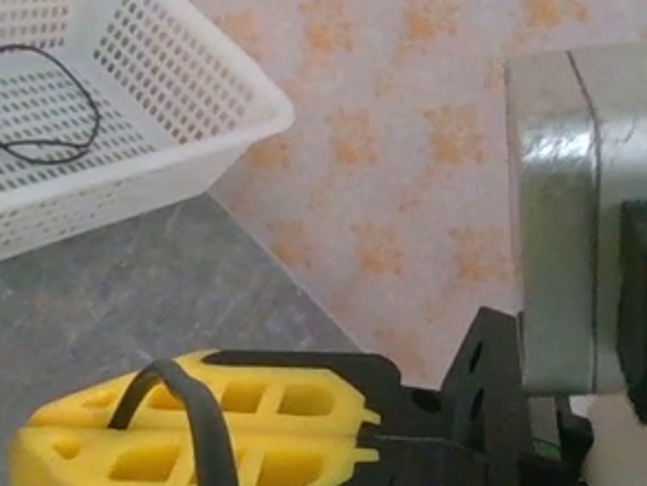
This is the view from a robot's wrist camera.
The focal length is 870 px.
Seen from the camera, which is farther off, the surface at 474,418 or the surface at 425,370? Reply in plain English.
Looking at the surface at 474,418 and the surface at 425,370, the one further back is the surface at 425,370.

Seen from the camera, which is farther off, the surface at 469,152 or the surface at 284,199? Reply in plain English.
Looking at the surface at 469,152 and the surface at 284,199, the one further back is the surface at 284,199.

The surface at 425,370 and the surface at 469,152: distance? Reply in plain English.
The distance of the surface at 425,370 from the surface at 469,152 is about 19.4 cm.

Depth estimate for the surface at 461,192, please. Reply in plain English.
In this image, the depth of the surface at 461,192 is roughly 67.7 cm.

